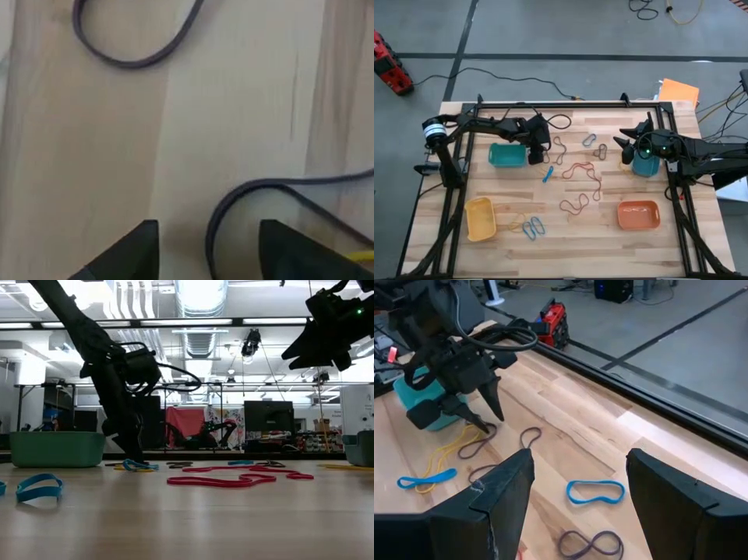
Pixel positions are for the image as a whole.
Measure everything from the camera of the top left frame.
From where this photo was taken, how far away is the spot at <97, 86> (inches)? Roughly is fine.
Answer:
5
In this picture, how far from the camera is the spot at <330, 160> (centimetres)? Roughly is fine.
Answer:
11
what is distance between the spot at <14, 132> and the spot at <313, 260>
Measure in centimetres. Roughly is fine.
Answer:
9
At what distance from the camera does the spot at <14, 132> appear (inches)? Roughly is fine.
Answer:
5
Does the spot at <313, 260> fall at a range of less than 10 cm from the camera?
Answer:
yes
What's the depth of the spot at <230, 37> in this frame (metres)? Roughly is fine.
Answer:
0.12
